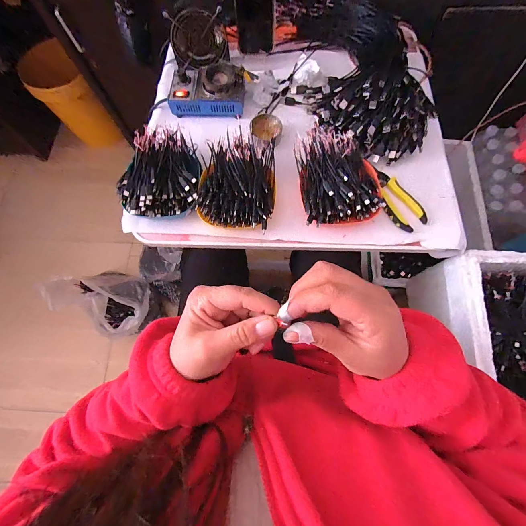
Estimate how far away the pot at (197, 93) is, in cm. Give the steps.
Edges: (169, 92), (245, 92)
Real size ≈ 15.7 cm
Size in pixels = 245 - 169 = 76 px
Focal length ≈ 270 px
Distance from the camera = focal length × real size / size in pixels = 270 × 15.7 / 76 = 55.8 cm
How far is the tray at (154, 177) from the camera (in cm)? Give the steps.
Edges: (159, 127), (159, 217)
Real size ≈ 16.2 cm
Size in pixels = 217 - 127 = 90 px
Distance from the camera = focal length × real size / size in pixels = 270 × 16.2 / 90 = 48.6 cm
